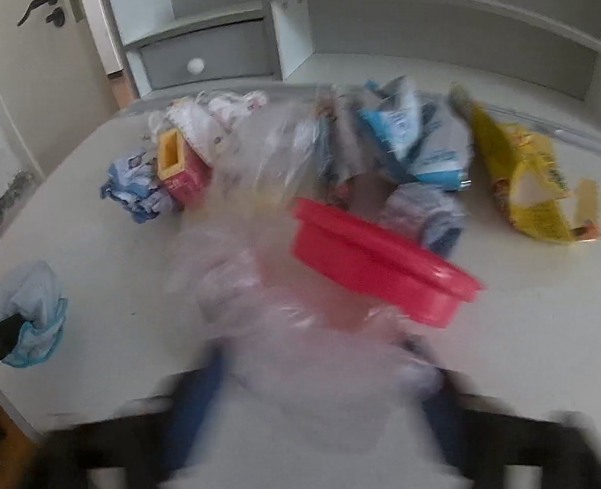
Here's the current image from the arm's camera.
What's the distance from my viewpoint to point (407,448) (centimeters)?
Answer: Maybe 11.0 cm.
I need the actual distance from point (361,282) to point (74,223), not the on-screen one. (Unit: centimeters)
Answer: Roughly 27.1 cm in a straight line.
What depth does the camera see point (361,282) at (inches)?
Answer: 4.8 in or so.
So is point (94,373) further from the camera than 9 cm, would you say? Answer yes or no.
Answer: yes
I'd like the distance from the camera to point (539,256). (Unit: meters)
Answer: 0.161 m or so.
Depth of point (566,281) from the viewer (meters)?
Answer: I'd say 0.146 m.
